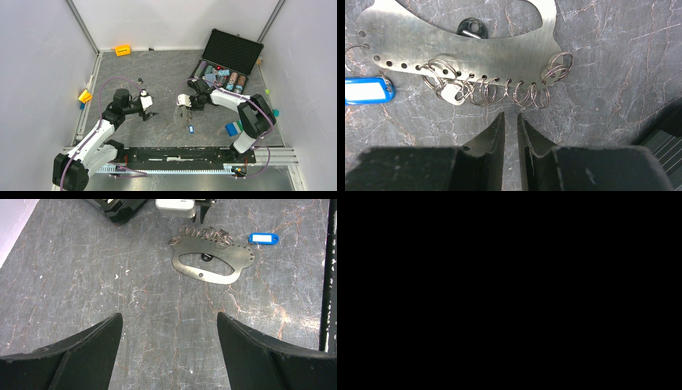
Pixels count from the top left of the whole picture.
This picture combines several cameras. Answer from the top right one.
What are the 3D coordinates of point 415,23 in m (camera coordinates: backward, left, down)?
(-0.122, 0.070, -0.052)

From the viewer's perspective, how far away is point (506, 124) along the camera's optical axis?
0.538 ft

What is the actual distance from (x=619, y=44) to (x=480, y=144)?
0.141 m

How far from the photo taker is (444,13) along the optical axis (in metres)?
0.122

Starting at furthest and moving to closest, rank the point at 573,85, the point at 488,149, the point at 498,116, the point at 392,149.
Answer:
the point at 573,85 > the point at 498,116 > the point at 488,149 > the point at 392,149

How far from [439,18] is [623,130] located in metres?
0.205

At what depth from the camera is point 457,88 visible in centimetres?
14.2

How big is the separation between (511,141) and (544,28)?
4.27 inches

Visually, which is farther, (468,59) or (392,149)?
(468,59)

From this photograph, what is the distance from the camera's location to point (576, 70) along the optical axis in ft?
0.494

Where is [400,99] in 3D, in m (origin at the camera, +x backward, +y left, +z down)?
(-0.143, 0.094, 0.003)

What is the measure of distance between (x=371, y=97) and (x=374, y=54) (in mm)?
35

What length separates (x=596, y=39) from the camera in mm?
142

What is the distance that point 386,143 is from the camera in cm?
15.7

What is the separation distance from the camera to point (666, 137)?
0.156 meters

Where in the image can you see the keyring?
(472, 30)

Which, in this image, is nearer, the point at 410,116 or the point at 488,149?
the point at 488,149

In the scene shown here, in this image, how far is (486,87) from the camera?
146 mm
